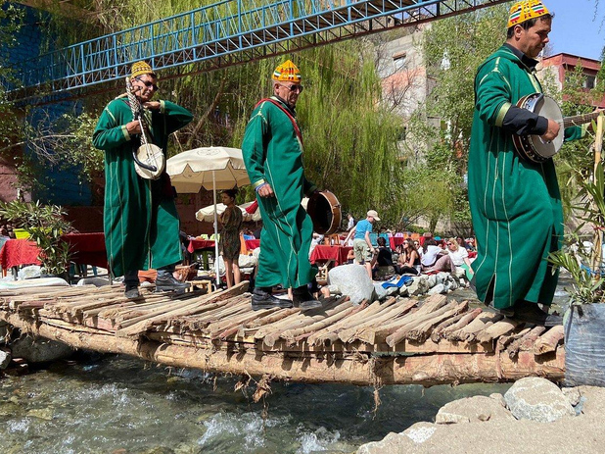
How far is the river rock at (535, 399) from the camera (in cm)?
309.8
